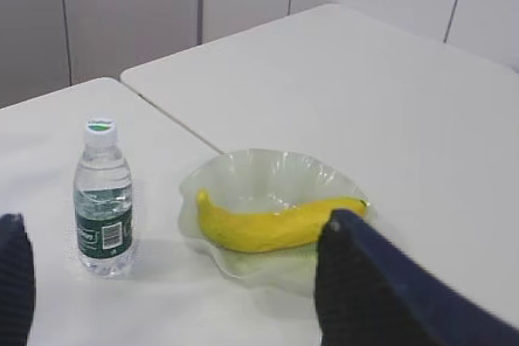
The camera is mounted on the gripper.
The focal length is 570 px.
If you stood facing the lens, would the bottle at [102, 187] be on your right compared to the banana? yes
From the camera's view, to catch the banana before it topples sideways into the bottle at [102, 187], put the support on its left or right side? left
